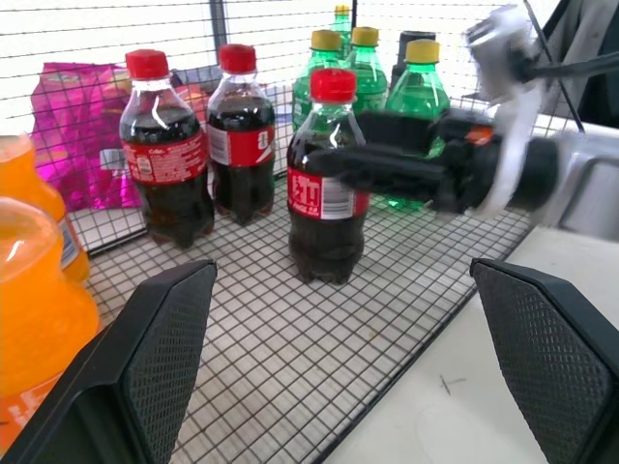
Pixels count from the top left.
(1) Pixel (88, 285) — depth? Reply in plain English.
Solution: It's about 0.295 m away.
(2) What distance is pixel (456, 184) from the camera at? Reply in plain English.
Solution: 0.210 m from the camera.
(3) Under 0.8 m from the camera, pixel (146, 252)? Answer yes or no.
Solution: yes
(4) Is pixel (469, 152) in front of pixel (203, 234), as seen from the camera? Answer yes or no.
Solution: yes
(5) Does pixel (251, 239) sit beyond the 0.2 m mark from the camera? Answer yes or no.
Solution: yes
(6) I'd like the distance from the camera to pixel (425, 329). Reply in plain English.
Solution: 0.266 m from the camera.
